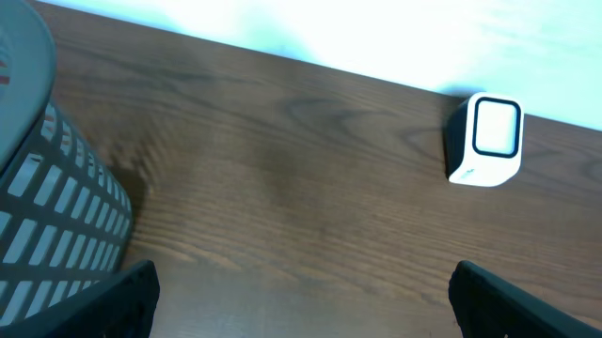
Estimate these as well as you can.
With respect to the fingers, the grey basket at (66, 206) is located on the left.
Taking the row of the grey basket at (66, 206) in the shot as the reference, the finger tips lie below it.
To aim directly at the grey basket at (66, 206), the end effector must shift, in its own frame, down.
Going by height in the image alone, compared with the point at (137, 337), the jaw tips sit higher.
